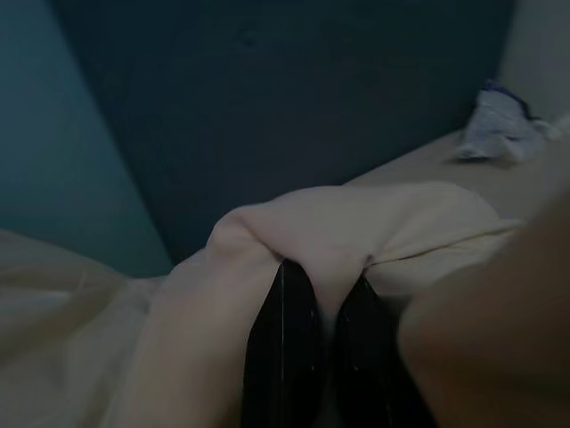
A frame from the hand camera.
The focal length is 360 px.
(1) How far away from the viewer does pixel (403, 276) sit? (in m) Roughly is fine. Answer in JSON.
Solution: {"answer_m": 0.09}
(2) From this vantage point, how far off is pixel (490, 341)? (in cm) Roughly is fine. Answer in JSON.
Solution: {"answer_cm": 6}
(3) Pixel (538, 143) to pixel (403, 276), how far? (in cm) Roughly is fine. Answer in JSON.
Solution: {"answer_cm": 88}
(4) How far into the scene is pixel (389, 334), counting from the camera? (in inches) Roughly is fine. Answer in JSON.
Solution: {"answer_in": 3}
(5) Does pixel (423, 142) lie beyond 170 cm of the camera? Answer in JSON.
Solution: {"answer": false}
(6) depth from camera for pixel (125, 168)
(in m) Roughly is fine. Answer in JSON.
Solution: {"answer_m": 0.59}
